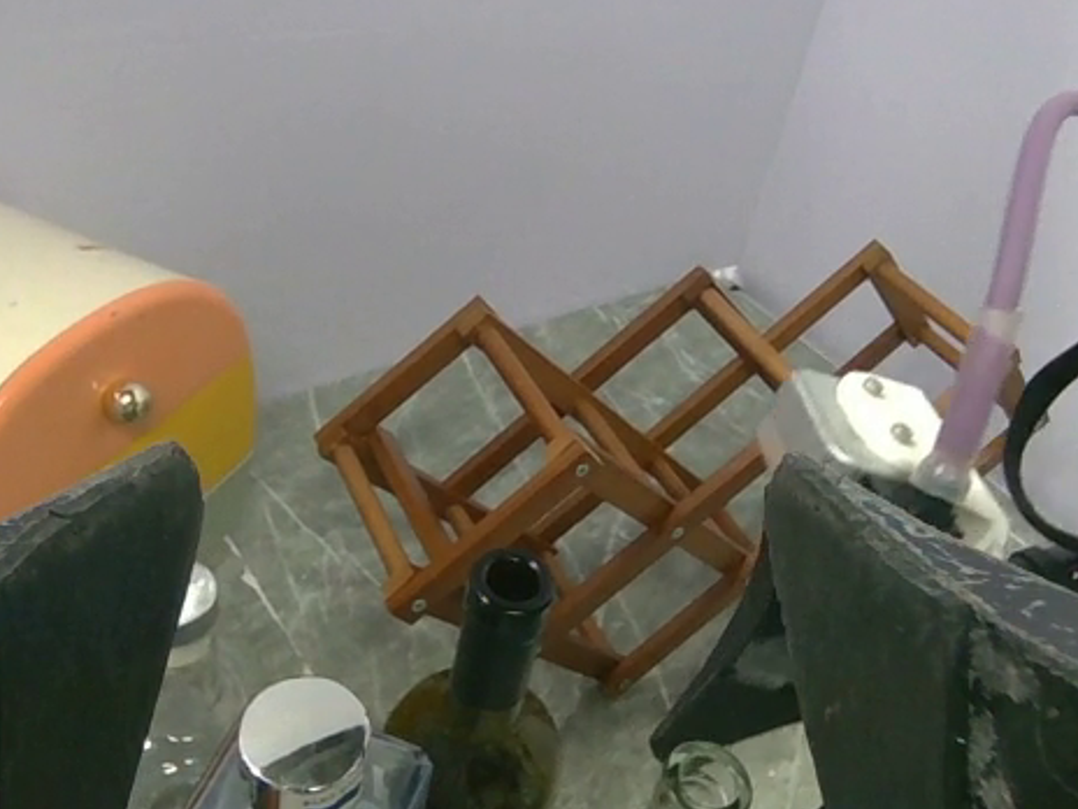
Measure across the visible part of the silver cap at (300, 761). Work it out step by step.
Physical size ≈ 3.0 cm
Edge pixels: (242, 761), (363, 761)
Size in the image = 363 − 242 = 121 px
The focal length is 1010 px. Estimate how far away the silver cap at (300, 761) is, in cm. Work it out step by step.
Distance from the camera = focal length × physical size / size in the image = 1010 × 3.0 / 121 = 25.0 cm
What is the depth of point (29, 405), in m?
0.442
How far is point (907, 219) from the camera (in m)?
0.951
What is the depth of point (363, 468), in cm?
56.9
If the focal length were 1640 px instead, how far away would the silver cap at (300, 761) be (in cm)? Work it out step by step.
Distance from the camera = focal length × physical size / size in the image = 1640 × 3.0 / 121 = 40.7 cm
